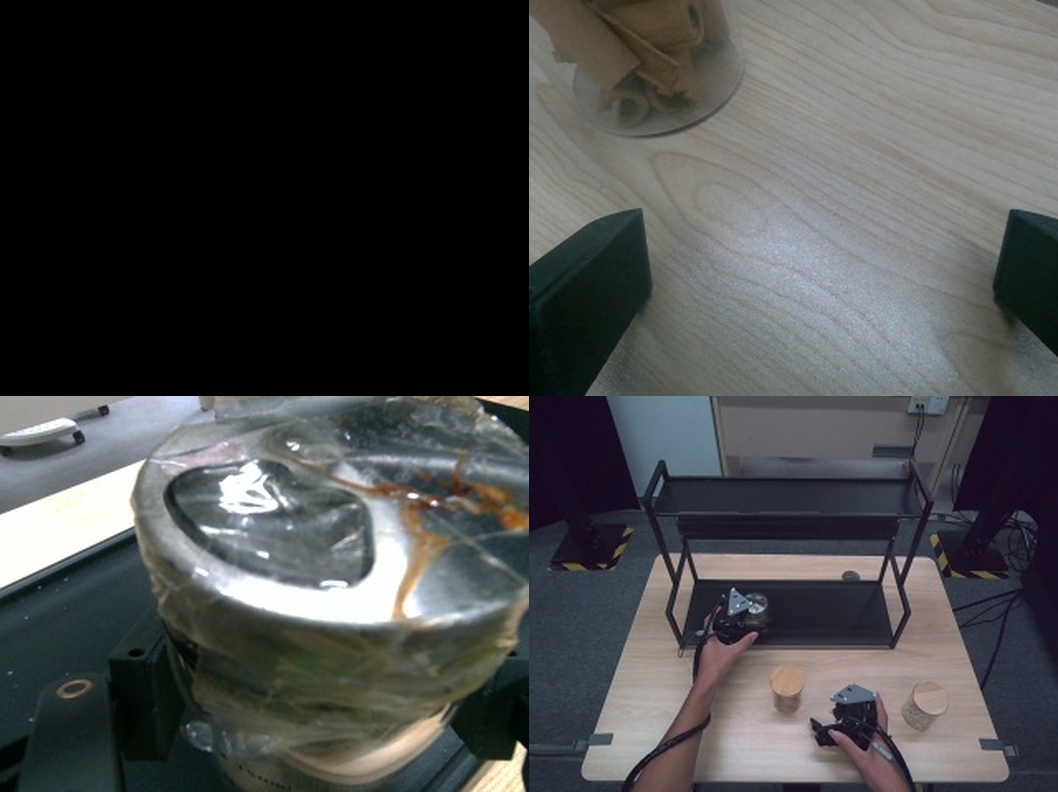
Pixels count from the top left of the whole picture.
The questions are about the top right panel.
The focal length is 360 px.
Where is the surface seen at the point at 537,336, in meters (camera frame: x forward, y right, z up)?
(0.051, -0.037, -0.020)

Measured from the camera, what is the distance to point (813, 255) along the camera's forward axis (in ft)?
0.329

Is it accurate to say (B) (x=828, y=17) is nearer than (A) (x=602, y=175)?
No

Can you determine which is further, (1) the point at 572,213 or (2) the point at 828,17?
(2) the point at 828,17

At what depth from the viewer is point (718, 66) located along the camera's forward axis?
115 mm

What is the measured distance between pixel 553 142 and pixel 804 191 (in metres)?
0.085

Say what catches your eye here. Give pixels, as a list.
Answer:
- clear jar (655,61)

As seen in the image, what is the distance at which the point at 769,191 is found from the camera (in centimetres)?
10.9

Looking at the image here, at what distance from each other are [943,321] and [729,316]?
0.180ft

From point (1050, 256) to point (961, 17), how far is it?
11.6cm

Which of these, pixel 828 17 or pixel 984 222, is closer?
pixel 984 222

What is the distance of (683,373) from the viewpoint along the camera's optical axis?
0.086 meters

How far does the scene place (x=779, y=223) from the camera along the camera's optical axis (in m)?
0.105

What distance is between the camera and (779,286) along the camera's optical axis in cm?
9.6

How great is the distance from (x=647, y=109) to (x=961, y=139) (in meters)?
0.101

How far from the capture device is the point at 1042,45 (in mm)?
138

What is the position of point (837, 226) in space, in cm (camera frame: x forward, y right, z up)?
(10.4, 1.3, -0.8)

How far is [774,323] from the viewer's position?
0.301ft
